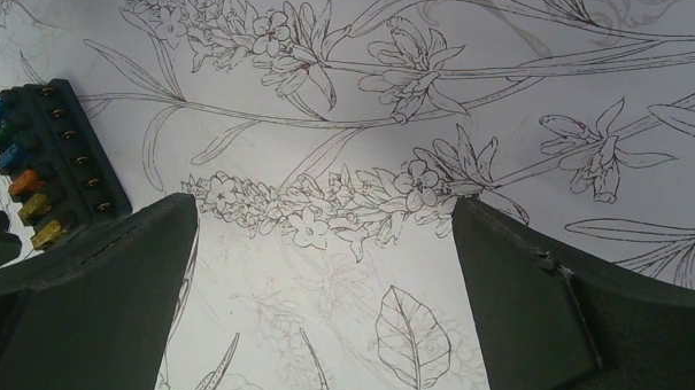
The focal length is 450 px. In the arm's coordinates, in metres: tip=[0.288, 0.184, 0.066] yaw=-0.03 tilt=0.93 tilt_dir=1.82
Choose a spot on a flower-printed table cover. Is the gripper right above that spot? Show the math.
Flower-printed table cover: pixel (331, 56)
Spot straight below the gripper: (365, 192)
Offset right in the picture ≈ -0.016 m
Offset up in the picture ≈ 0.063 m
Picture right, in the arm's axes = (cos(yaw), sin(yaw)) = (cos(-0.03), sin(-0.03)) = (1.000, -0.030)
Picture up, in the arm's axes = (-sin(yaw), cos(yaw)) = (0.030, 1.000)
Move = offset right × picture right + offset up × picture up = -0.016 × (1.000, -0.030) + 0.063 × (0.030, 1.000) = (-0.014, 0.063) m
Target = tip + move = (0.288, 0.184) + (-0.014, 0.063) = (0.274, 0.247) m
Distance to move = √((-0.014)² + 0.063²) = 0.065 m
Lined up (within 0.02 m)? 0.065 ≥ 0.02, so no
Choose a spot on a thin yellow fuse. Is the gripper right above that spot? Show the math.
Thin yellow fuse: pixel (53, 229)
Spot straight below the gripper: (365, 192)
Offset right in the picture ≈ -0.158 m
Offset up in the picture ≈ -0.022 m
Picture right, in the arm's axes = (cos(yaw), sin(yaw)) = (cos(-0.03), sin(-0.03)) = (1.000, -0.030)
Picture up, in the arm's axes = (-sin(yaw), cos(yaw)) = (0.030, 1.000)
Move = offset right × picture right + offset up × picture up = -0.158 × (1.000, -0.030) + (-0.022) × (0.030, 1.000) = (-0.159, -0.017) m
Target = tip + move = (0.288, 0.184) + (-0.159, -0.017) = (0.129, 0.167) m
Distance to move = √((-0.159)² + (-0.017)²) = 0.160 m
Lined up (within 0.02 m)? 0.160 ≥ 0.02, so no
